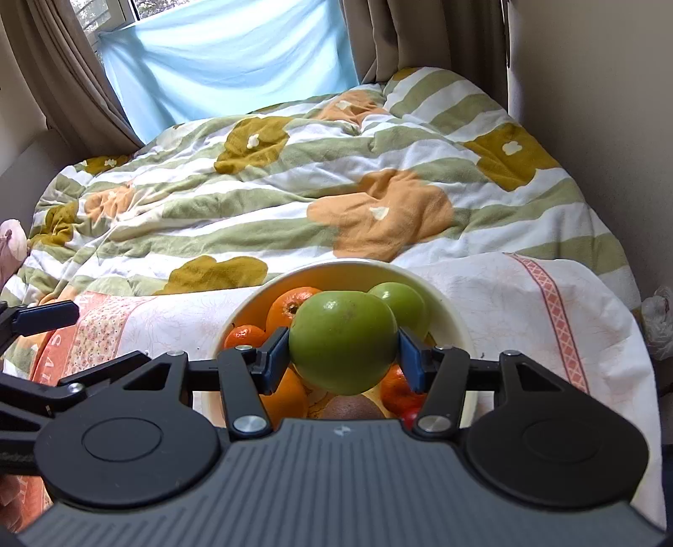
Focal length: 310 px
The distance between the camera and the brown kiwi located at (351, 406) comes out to 0.182 m.
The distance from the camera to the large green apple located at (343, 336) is 0.116 m.
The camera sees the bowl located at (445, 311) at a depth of 0.217 m.
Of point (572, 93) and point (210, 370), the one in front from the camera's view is point (210, 370).
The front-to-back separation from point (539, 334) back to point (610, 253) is 0.175 m.
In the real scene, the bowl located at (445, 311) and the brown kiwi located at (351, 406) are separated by 0.095 m, point to point.
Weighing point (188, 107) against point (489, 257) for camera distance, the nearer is point (489, 257).
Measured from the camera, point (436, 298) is 0.225 m away.
